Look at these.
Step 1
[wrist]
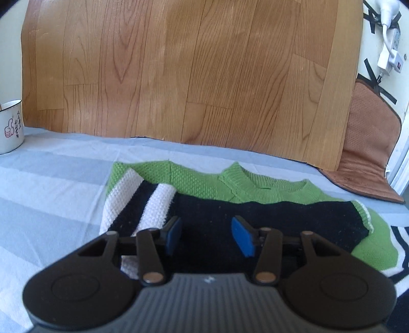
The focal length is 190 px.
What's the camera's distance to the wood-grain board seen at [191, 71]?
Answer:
300 millimetres
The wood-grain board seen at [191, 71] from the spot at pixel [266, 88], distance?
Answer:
142 millimetres
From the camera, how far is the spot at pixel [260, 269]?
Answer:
64 millimetres
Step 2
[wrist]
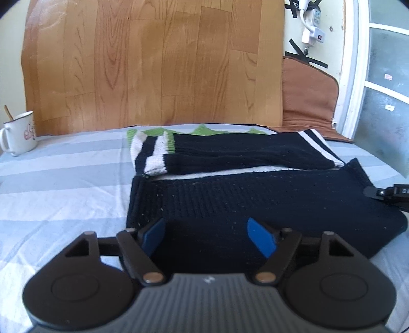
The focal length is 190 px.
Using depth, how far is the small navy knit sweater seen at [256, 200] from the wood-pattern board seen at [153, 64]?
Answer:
420 millimetres
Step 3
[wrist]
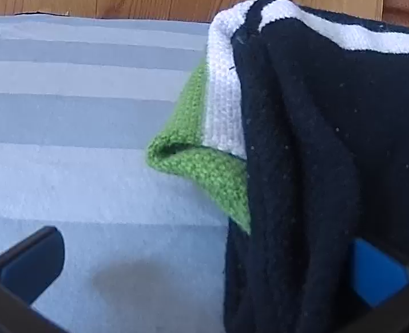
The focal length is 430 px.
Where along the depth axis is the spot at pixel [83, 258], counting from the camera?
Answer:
181 millimetres
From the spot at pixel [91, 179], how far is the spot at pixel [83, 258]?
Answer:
56 millimetres
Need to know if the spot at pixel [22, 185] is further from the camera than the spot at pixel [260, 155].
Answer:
yep
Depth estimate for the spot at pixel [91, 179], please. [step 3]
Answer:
225 millimetres
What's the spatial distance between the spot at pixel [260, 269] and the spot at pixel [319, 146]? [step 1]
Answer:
408 millimetres
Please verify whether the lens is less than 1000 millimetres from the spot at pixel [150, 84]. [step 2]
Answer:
yep
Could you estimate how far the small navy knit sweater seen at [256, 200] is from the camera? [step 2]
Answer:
203 millimetres
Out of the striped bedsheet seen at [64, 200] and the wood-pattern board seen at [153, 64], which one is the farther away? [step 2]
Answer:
the wood-pattern board
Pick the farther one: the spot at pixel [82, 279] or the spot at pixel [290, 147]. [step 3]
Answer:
the spot at pixel [82, 279]
